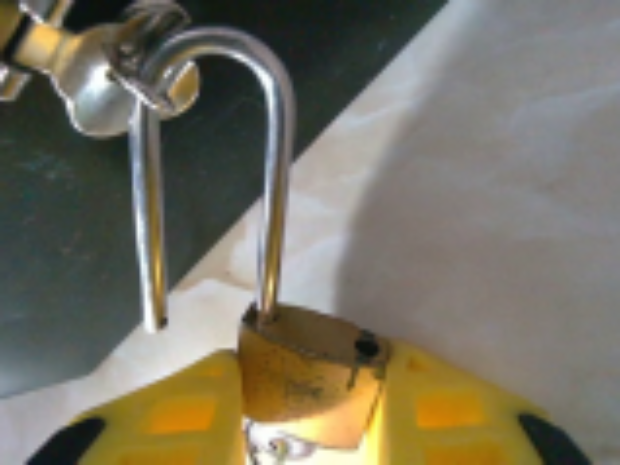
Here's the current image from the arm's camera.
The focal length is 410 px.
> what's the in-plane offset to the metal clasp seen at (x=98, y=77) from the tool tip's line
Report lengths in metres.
left: 0.030, then up: 0.065
